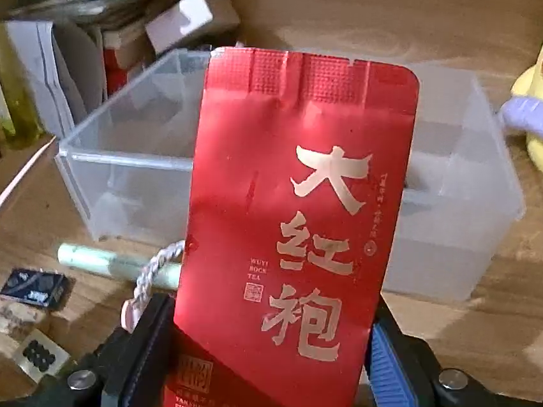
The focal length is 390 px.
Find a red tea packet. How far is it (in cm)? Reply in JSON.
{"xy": [304, 140], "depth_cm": 9.1}
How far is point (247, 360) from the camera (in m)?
0.10
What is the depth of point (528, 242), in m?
0.23
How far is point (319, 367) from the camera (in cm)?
9.4
